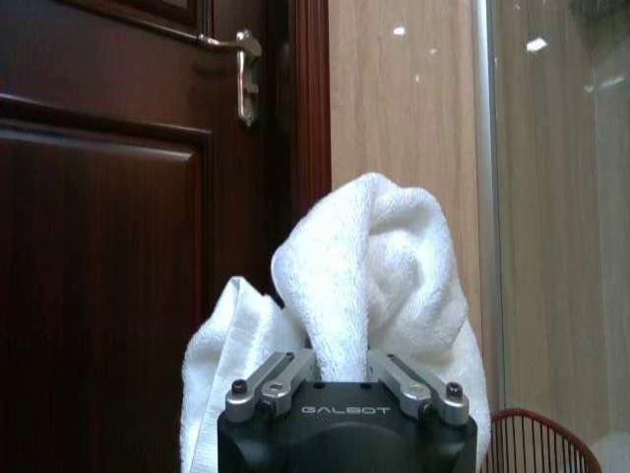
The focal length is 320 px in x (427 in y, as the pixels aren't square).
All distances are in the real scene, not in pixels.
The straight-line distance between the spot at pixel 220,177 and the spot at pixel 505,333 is 78.3 centimetres.
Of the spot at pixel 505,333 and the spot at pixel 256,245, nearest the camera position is the spot at pixel 256,245.
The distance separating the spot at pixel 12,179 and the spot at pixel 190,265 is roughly 27.2 centimetres.
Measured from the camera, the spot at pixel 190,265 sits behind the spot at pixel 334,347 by 42.1 centimetres.
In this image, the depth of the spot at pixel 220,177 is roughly 63.3 centimetres.
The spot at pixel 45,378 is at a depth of 49.1 centimetres.
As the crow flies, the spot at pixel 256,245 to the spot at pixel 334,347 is 50.2 centimetres.
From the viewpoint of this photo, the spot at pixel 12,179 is 47.7 centimetres away.
